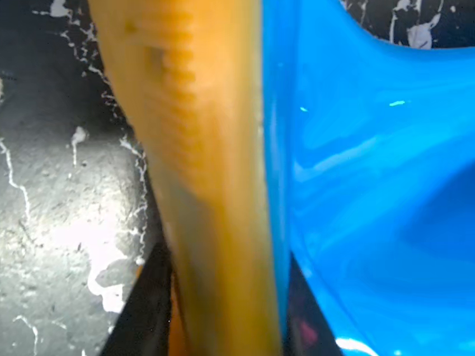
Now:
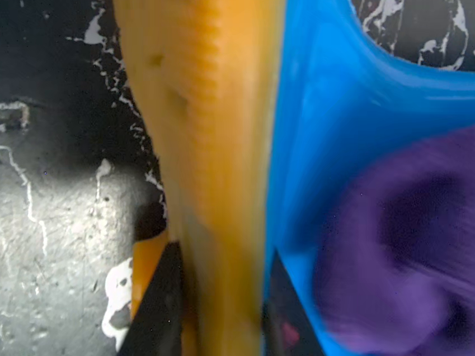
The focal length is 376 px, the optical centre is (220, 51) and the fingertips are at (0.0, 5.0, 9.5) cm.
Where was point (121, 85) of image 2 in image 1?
[90, 55]
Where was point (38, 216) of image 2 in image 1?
[19, 181]
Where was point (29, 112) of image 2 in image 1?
[3, 83]
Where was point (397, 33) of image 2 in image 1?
out of view
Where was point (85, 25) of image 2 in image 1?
out of view
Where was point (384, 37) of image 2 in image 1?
out of view
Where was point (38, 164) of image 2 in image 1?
[16, 132]
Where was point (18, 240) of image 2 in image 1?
[1, 205]
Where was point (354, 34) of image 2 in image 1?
[337, 17]
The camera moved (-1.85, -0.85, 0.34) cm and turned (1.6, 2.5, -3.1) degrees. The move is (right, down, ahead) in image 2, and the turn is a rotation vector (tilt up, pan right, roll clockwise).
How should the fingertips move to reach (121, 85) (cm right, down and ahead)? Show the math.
Same point in image 1: (90, 55)
Lens distortion: small
Corrected for the turn = (90, 55) rotated by (-1.6, -2.5, 3.1) degrees = (71, 58)
Disparity in x = 71 − 121 = -50 px
Pixels from centre = 71 − 220 = -149 px
Depth = (focal length × move right − pixels from centre × move ahead) / disparity = (376 × (-1.85) − (-149) × 0.34) / (-50) = (-695.6 − (-50.66)) / (-50) = -644.94 / (-50) = 12.9 cm
Right of the camera = (x − centre x) × depth / focal length = (121 − 220) × 12.9 / 376 = -3.4 cm
Down from the camera = (y − centre y) × depth / focal length = (85 − 51) × 12.9 / 376 = 1.2 cm
Offset = (right, down, depth) − fingertips = (-3.4, 1.2, 12.9) − (0.0, 5.0, 9.5) = (-3.4, -3.8, 3.4) cm
Between the fingers? no
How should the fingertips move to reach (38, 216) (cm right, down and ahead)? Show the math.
Same point in image 1: (19, 181)
Lens distortion: small
Corrected for the turn = (19, 181) rotated by (-1.6, -2.5, 3.1) degrees = (-12, 184)
Disparity in x = -12 − 38 = -50 px
Pixels from centre = -12 − 220 = -232 px
Depth = (focal length × move right − pixels from centre × move ahead) / disparity = (376 × (-1.85) − (-232) × 0.34) / (-50) = (-695.6 − (-78.88)) / (-50) = -616.72 / (-50) = 12.3 cm
Right of the camera ≈ -5.9 cm
Down from the camera ≈ 5.0 cm
Offset = (right, down, depth) − fingertips = (-5.9, 5.0, 12.3) − (0.0, 5.0, 9.5) = (-5.9, 0.0, 2.8) cm
Between the fingers? no
